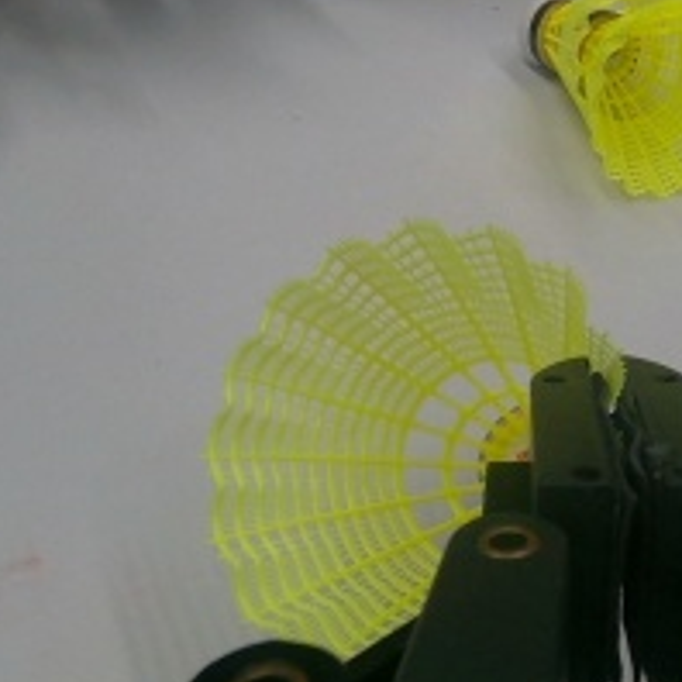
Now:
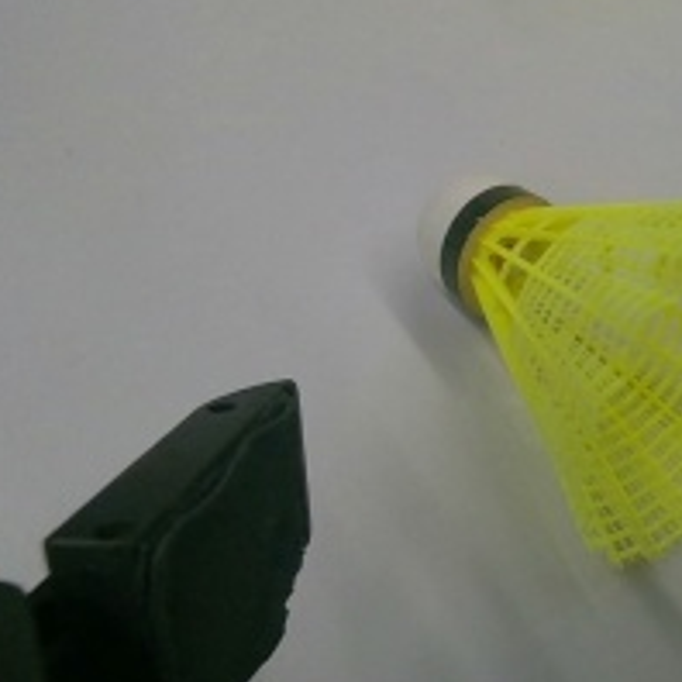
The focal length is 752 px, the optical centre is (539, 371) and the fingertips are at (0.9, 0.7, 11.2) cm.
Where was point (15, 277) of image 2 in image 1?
[92, 494]
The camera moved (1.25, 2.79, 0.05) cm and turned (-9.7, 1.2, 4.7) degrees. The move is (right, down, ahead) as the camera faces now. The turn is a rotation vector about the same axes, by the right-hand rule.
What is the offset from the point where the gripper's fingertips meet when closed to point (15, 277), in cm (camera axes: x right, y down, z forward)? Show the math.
In image 1: (92, 494)
Lens distortion: small
Without the rotation = (92, 494) rotated by (9.7, -1.2, -4.7) degrees = (85, 403)
Parallax in y = 403 - 277 = 126 px
Pixels from centre = 403 - 371 = 32 px
Depth = (focal length * move down - pixels from centre * move ahead) / parallax = (752 * 2.79 - 32 * 0.05) / 126 = (2098.08 - 1.6) / 126 = 2096.48 / 126 = 16.6 cm
Right of the camera ~ -11.7 cm
Down from the camera ~ -2.1 cm
Offset = (right, down, depth) - fingertips = (-11.7, -2.1, 16.6) - (0.9, 0.7, 11.2) = (-12.6, -2.8, 5.4) cm
Between the fingers? no
